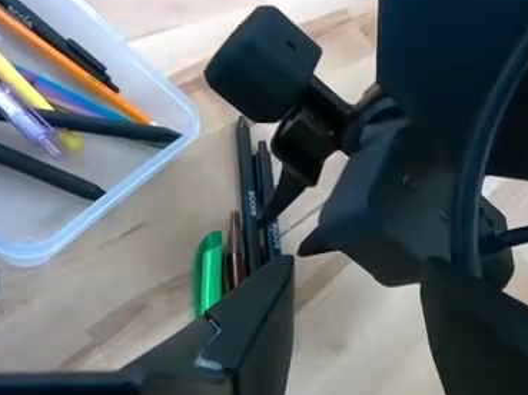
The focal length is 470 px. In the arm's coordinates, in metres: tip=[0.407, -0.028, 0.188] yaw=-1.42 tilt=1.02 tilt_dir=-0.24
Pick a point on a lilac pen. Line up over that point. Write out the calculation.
Lilac pen: at (19, 113)
Where the gripper would land: (161, 388)
Offset right in the picture ≈ -0.103 m
Offset up in the picture ≈ 0.124 m
Picture right, in the arm's axes = (cos(yaw), sin(yaw)) = (cos(-1.42), sin(-1.42)) = (0.150, -0.989)
Picture up, in the arm's axes = (-sin(yaw), cos(yaw)) = (0.989, 0.150)
Move = offset right × picture right + offset up × picture up = -0.103 × (0.150, -0.989) + 0.124 × (0.989, 0.150) = (0.107, 0.120) m
New position = tip + move = (0.407, -0.028) + (0.107, 0.120) = (0.514, 0.092) m
Length of the move = √(0.107² + 0.120²) = 0.161 m
Lined up before the move (within 0.02 m)? 0.161 ≥ 0.02, so no
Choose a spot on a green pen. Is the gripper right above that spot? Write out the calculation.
Green pen: at (206, 262)
Where the gripper would land: (161, 388)
Offset right in the picture ≈ 0.013 m
Offset up in the picture ≈ 0.070 m
Picture right, in the arm's axes = (cos(yaw), sin(yaw)) = (cos(-1.42), sin(-1.42)) = (0.150, -0.989)
Picture up, in the arm's axes = (-sin(yaw), cos(yaw)) = (0.989, 0.150)
Move = offset right × picture right + offset up × picture up = 0.013 × (0.150, -0.989) + 0.070 × (0.989, 0.150) = (0.071, -0.002) m
New position = tip + move = (0.407, -0.028) + (0.071, -0.002) = (0.478, -0.030) m
Length of the move = √(0.071² + (-0.002)²) = 0.071 m
Lined up (within 0.02 m)? 0.071 ≥ 0.02, so no
